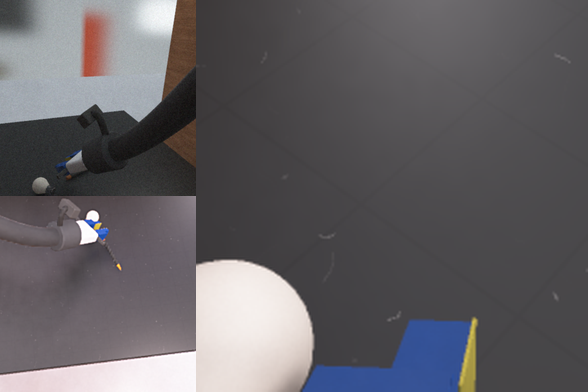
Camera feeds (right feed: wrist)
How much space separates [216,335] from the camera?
18.3 cm

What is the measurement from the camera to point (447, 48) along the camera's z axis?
0.280 metres

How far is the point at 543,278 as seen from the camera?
9.07 inches

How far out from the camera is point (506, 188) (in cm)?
24.8
